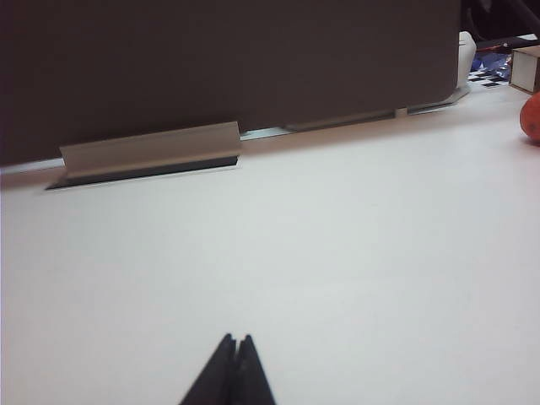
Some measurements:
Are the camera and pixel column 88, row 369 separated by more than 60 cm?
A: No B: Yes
A

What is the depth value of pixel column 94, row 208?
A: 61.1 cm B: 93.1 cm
A

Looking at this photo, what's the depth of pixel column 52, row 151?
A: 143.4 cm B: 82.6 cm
B

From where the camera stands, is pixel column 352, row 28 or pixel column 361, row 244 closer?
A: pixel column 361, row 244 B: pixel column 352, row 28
A

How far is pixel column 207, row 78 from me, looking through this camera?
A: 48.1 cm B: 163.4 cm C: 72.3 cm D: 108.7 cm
C

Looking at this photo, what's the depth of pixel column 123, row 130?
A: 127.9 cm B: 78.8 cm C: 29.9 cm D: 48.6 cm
B

